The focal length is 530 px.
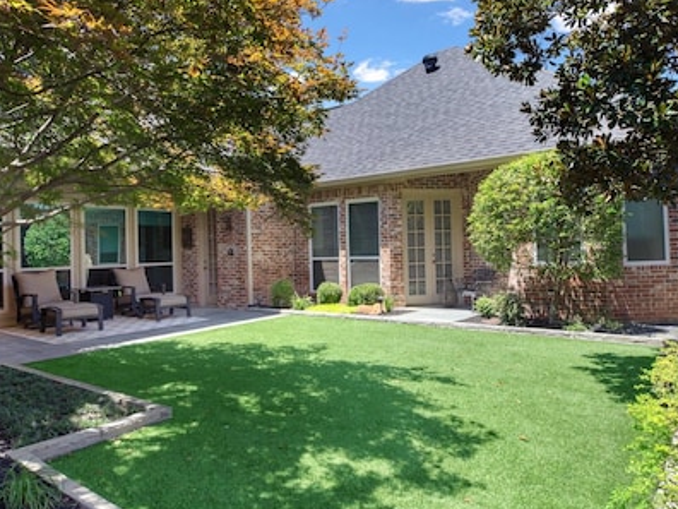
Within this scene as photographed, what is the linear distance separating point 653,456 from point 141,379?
5277mm

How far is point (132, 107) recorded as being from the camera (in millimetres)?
4386

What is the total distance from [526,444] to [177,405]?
3.22 m

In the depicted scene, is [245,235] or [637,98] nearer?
[637,98]

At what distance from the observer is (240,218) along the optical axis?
1312cm

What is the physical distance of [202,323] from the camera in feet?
35.2

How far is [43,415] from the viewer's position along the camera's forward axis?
15.0ft

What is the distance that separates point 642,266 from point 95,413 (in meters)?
9.45

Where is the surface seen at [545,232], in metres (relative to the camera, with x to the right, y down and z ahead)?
(3.42, -0.38, 9.14)

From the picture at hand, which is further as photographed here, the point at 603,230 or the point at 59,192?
the point at 603,230

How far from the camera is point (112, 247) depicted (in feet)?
39.8

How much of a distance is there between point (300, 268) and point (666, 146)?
32.1ft

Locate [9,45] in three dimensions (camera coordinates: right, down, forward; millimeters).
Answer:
(-2606, -1647, 3948)

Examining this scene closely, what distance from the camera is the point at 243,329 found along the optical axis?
9884 millimetres

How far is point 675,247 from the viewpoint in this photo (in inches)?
394

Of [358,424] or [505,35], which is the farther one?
[505,35]

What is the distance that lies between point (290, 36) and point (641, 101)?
10.6 ft

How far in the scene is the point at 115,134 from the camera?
5447 millimetres

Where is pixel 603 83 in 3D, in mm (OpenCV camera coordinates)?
(2476, -1619, 5168)

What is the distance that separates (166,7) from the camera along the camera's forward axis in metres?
3.75

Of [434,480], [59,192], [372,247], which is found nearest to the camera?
[434,480]

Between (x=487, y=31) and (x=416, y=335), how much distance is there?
4.90m

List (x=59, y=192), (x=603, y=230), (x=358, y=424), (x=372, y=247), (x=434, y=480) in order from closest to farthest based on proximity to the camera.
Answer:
1. (x=434, y=480)
2. (x=358, y=424)
3. (x=59, y=192)
4. (x=603, y=230)
5. (x=372, y=247)
